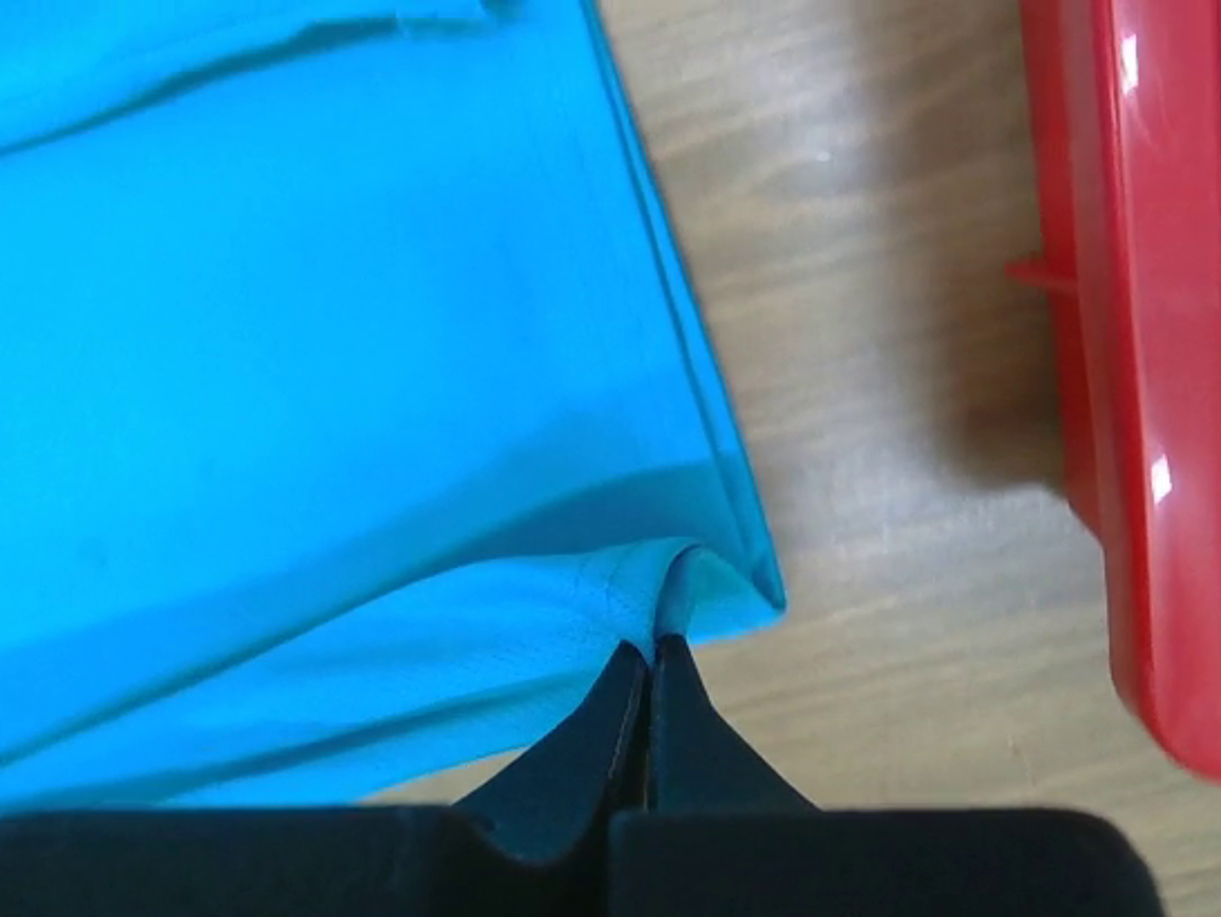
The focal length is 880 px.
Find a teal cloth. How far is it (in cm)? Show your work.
Position in the image: (352, 430)
Endpoints: (184, 90), (402, 779)
Size in pixels = √((402 - 184)² + (779 - 90)²) = 723 px
Actual size ≈ 15.7 cm
Depth = focal length · actual size / size in pixels = 880 · 15.7 / 723 = 19.1 cm
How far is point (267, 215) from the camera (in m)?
0.176
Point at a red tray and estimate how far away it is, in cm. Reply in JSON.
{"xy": [1132, 251], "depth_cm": 10.3}
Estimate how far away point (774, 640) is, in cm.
21.1
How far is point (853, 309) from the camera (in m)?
0.183
